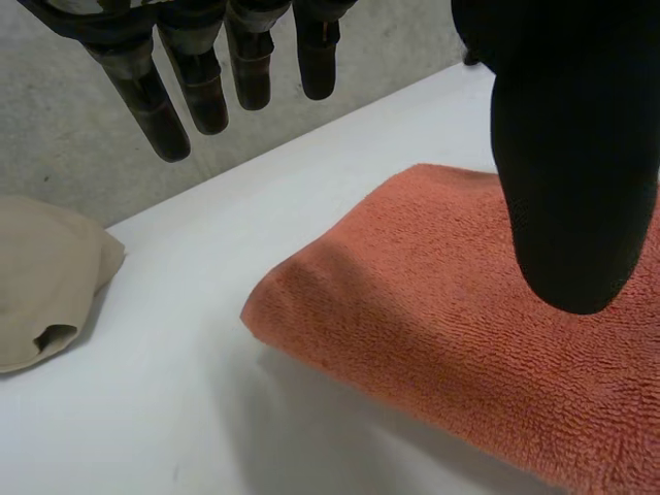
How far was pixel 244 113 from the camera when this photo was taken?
676 mm

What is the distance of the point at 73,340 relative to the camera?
348 millimetres

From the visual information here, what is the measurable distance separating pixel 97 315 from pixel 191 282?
9.4cm

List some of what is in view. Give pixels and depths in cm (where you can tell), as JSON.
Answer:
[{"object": "beige cloth", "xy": [42, 279], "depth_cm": 40.2}, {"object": "orange towel", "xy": [473, 321]}]

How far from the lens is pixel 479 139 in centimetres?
44.9

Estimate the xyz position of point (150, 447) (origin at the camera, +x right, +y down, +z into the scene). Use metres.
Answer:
(-0.102, 0.110, 0.226)

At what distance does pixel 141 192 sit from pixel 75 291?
324 mm

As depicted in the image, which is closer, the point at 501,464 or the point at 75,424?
the point at 501,464

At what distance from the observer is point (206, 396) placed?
0.807 ft

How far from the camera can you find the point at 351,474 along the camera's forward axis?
0.180m

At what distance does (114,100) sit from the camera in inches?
22.93

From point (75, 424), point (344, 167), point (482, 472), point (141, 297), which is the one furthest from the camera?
point (344, 167)

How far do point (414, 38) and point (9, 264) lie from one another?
0.748m

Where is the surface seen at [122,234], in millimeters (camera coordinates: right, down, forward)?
(-296, -23, 571)

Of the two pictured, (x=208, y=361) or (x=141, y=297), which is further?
(x=141, y=297)

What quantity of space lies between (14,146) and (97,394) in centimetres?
44.8

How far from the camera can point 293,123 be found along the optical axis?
722 millimetres

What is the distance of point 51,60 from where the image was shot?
53.3cm
